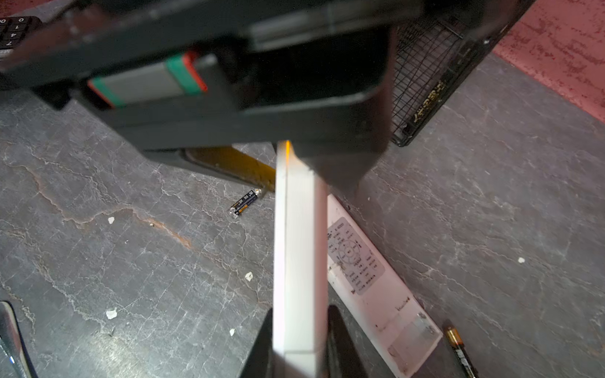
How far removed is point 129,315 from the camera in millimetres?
210

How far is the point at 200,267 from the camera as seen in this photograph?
23.0cm

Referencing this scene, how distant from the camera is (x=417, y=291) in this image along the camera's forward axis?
246 mm

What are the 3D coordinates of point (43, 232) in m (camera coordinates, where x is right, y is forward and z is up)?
(-0.241, 0.226, -0.038)

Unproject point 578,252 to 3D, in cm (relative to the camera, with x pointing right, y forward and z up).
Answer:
(30.6, 28.3, -6.6)

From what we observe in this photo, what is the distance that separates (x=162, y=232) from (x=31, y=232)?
0.116 meters

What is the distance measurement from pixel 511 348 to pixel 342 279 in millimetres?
170

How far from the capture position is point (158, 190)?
0.254m

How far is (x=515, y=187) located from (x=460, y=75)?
175 mm

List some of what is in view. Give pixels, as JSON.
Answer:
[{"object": "white remote control", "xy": [298, 258]}]

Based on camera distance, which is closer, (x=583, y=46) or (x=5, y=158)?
(x=5, y=158)

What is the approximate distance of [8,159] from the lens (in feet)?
0.815

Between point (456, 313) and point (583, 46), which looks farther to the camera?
point (583, 46)

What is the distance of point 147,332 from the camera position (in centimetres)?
20.6

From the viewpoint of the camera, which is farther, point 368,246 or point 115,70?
point 368,246

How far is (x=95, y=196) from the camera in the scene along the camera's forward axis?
0.244m

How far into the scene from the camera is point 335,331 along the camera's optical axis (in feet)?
0.261

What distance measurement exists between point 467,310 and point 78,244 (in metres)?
0.371
